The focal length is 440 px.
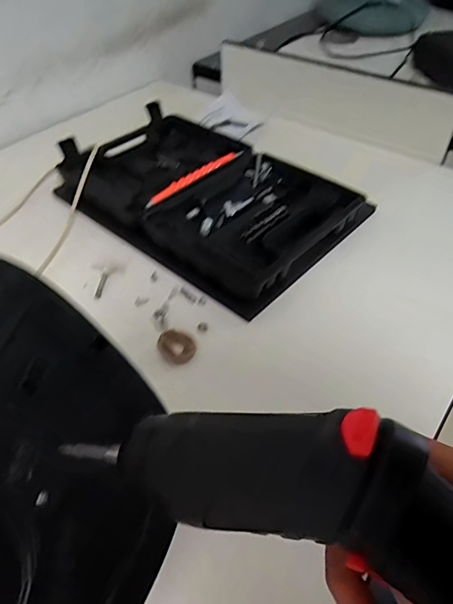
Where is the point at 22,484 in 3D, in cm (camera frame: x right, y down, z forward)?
(-10.2, 9.1, 22.2)

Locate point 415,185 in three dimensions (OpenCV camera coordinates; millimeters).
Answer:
(288, -178, 677)

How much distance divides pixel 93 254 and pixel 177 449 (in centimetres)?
37.1

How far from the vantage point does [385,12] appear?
102.1 cm

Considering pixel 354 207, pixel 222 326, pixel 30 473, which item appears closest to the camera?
pixel 30 473

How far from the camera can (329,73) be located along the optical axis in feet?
2.172

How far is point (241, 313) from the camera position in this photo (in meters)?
0.434

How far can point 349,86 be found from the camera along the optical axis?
66.1 centimetres

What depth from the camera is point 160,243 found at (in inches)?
18.93

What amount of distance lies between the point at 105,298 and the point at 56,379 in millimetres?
222

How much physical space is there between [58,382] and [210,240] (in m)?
0.281

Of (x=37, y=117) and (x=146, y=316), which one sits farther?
(x=37, y=117)

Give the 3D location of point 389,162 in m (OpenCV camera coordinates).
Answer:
(0.247, -0.211, 0.673)

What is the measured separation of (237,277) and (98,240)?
18.8cm

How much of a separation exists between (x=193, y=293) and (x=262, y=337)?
86mm

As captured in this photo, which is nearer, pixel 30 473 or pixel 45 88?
pixel 30 473

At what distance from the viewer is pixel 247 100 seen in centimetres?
75.6

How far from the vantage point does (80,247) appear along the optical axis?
1.680ft

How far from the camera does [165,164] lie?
58.0 centimetres

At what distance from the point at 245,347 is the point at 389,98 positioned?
46.8 centimetres

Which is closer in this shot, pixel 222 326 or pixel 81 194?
pixel 222 326

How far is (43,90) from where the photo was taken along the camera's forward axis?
738 millimetres

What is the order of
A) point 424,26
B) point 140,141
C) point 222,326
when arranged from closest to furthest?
point 222,326, point 140,141, point 424,26
